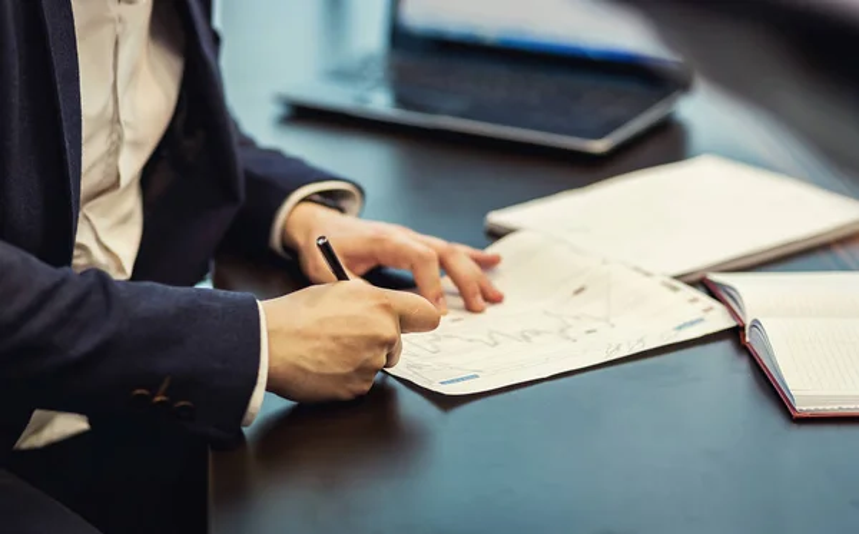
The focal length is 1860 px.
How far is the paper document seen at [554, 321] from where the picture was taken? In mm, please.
Maybe 1456 mm.

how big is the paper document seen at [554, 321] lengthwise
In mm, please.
Around 265 mm long.

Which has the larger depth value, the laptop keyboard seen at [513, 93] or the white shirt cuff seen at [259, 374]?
It's the laptop keyboard.

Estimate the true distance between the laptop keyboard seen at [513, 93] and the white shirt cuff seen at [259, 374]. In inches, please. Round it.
About 31 in apart.

